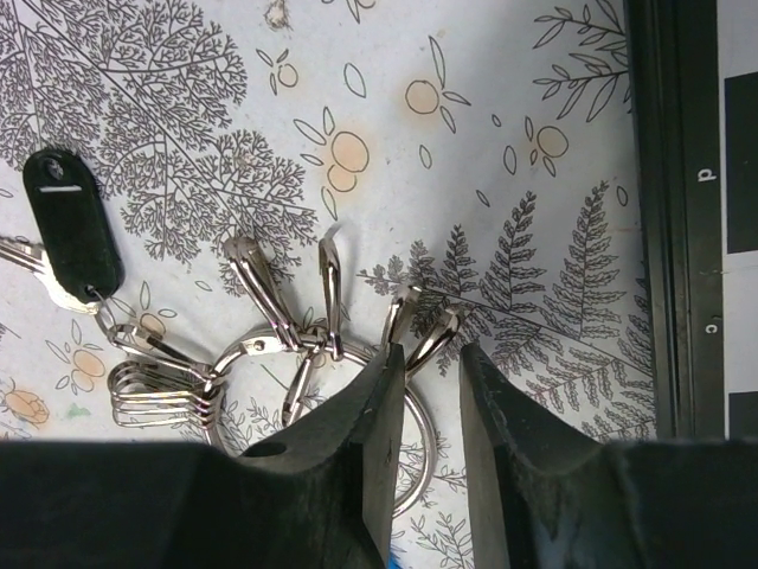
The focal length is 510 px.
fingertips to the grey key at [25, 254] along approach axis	3.7cm
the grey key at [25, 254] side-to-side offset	left 13.7cm
